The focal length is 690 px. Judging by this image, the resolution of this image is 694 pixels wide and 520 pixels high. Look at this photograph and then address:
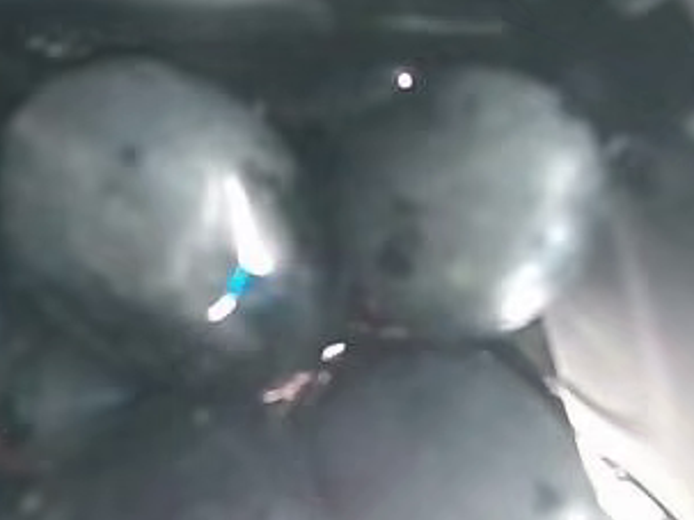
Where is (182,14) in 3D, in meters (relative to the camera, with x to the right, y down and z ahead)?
(-0.015, -0.022, 0.063)

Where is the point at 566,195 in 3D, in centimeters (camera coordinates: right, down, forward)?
(2.1, -0.6, 7.3)

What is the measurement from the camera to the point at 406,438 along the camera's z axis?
0.092 meters

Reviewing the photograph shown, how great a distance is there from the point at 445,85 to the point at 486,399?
39 mm

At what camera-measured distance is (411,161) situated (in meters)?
0.071

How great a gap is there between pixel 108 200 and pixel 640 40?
5.6cm

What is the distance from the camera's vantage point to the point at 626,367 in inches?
3.45

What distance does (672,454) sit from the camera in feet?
0.285

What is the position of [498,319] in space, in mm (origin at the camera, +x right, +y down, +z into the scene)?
(16, 6, 76)

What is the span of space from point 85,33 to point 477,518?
72 mm

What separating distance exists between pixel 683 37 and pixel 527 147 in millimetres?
16

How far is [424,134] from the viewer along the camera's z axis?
0.235 feet

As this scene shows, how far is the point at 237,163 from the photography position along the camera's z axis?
0.080 metres

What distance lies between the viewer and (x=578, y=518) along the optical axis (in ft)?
0.269

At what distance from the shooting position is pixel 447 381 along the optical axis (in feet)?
0.300

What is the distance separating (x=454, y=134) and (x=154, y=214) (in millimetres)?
33

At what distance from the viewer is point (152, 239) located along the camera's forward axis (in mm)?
77
